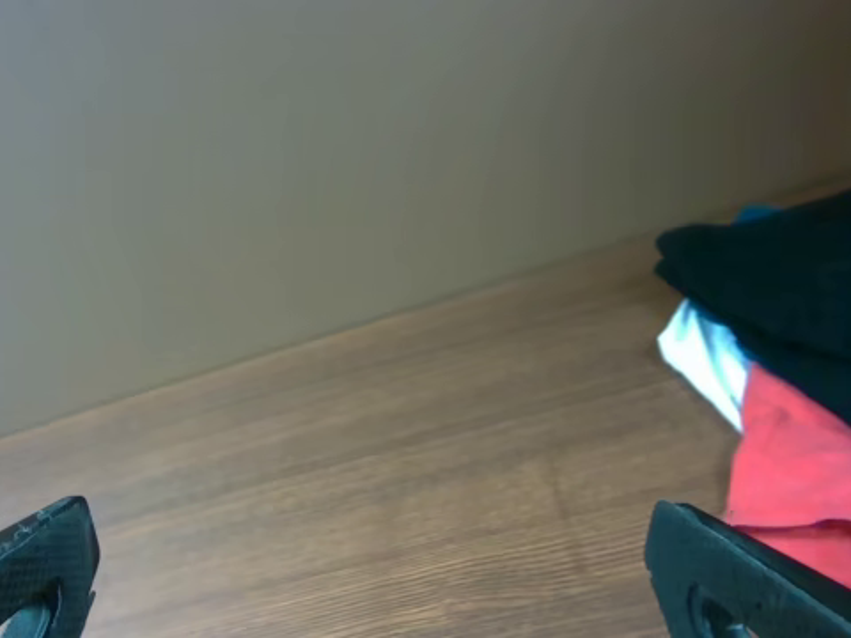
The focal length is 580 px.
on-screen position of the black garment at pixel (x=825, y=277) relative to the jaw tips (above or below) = above
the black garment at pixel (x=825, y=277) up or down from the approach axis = down
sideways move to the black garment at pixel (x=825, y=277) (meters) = right by 0.304
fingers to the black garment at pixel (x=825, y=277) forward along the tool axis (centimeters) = 30.3
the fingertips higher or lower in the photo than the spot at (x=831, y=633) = higher
